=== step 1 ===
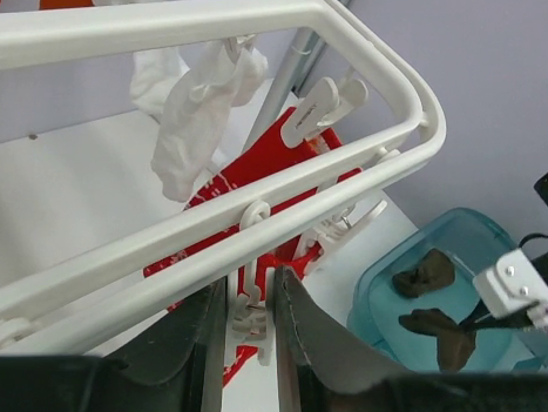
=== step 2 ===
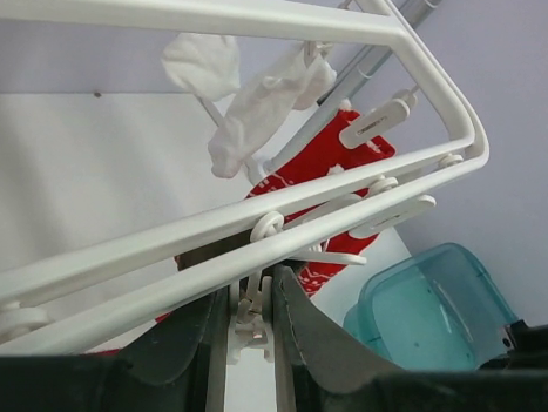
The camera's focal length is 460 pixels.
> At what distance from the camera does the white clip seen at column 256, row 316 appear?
The camera is 14.6 cm from the white clip seen at column 256, row 316.
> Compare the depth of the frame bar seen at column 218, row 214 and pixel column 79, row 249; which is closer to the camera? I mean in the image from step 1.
Looks like the frame bar seen at column 218, row 214.
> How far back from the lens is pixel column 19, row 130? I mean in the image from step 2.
Approximately 54.7 cm.
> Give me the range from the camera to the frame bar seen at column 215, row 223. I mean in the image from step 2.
It's 12.8 cm away.
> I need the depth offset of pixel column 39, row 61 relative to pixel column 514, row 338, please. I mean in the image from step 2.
Around 25.6 cm, I think.
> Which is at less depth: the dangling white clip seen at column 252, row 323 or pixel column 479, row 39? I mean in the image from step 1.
That would be the dangling white clip seen at column 252, row 323.
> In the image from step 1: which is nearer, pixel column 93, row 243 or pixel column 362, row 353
Pixel column 362, row 353 is closer to the camera.
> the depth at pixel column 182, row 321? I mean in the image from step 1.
I'd estimate 9.6 cm.
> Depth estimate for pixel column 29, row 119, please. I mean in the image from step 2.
Close to 56.3 cm.
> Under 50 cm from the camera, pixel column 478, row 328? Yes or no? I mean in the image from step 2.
no
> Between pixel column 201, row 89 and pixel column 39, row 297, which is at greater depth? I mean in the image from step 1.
Looks like pixel column 201, row 89.
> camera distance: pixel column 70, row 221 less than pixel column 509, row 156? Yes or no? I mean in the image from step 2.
yes
